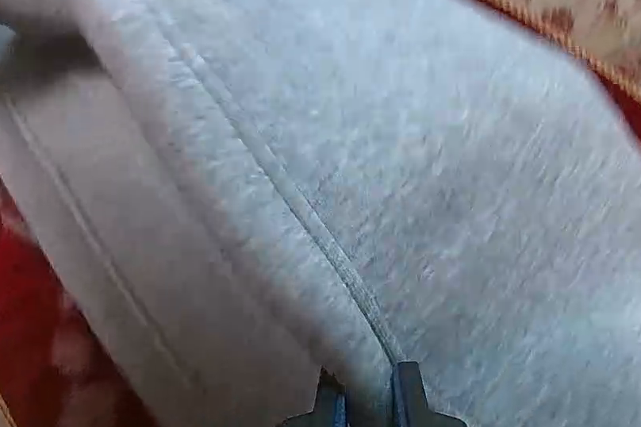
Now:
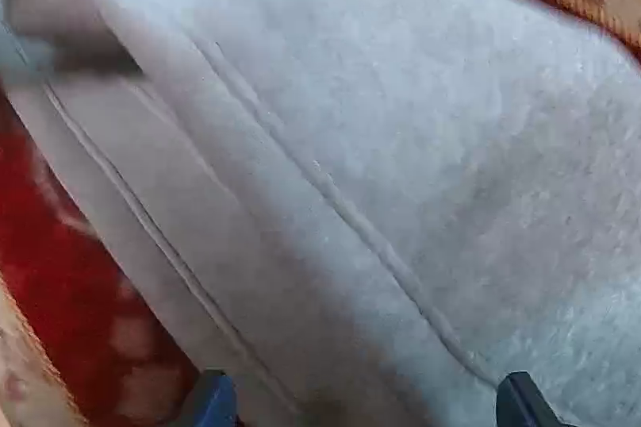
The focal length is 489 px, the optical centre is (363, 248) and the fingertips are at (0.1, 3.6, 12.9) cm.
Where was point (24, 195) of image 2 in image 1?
out of view
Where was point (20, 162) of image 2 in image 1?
out of view
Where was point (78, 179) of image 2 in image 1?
[24, 185]
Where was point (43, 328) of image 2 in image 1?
out of view
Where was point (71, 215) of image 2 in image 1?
[13, 218]
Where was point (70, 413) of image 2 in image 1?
[5, 423]
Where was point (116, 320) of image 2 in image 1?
[56, 335]
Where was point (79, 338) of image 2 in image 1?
[17, 348]
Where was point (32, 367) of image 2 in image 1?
out of view
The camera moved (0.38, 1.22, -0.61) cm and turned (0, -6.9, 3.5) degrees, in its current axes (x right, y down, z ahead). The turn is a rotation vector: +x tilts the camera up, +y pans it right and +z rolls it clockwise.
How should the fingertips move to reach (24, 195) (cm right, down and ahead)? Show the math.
Match in image 1: out of view, so can't triangulate
Depth by eye ~ 23.8 cm
Right of the camera ~ -20.1 cm
Down from the camera ~ -3.2 cm
Offset = (right, down, depth) - fingertips = (-20.1, -3.2, 23.8) - (0.1, 3.6, 12.9) = (-20.2, -6.8, 10.9) cm
Between the fingers? no
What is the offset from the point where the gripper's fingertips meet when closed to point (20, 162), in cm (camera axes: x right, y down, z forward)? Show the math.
Match in image 1: out of view, so can't triangulate
Depth by eye ~ 24.8 cm
Right of the camera ~ -21.6 cm
Down from the camera ~ -5.5 cm
Offset = (right, down, depth) - fingertips = (-21.6, -5.5, 24.8) - (0.1, 3.6, 12.9) = (-21.7, -9.1, 11.9) cm
Between the fingers? no
